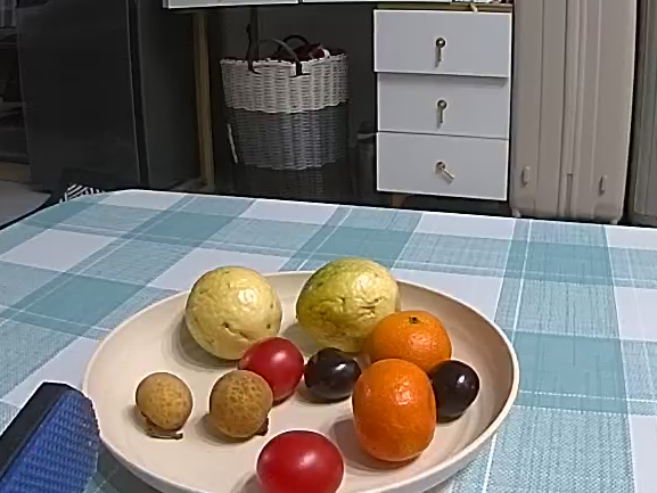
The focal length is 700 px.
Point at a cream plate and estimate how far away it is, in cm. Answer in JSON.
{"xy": [204, 469], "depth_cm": 26.6}
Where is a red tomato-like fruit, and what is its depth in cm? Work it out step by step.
Position in the image: (298, 465)
Edge pixels: (256, 463), (343, 463)
Size in pixels = 343 − 256 = 87 px
True size ≈ 3.2 cm
Distance = focal length × true size / size in pixels = 700 × 3.2 / 87 = 25.7 cm
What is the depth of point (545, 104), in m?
1.671
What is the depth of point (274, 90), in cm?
184.2
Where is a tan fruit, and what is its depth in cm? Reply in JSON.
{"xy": [241, 397], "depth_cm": 27.8}
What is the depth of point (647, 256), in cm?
49.4
